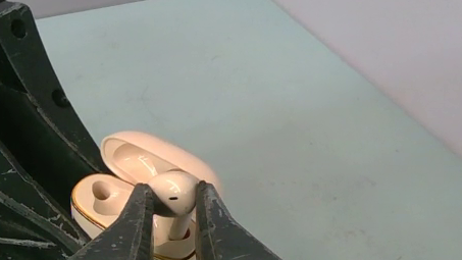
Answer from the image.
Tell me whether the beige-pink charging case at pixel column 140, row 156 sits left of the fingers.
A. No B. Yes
B
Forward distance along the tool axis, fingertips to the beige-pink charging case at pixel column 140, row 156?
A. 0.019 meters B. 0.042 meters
A
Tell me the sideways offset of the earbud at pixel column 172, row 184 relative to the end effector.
left by 0.001 meters
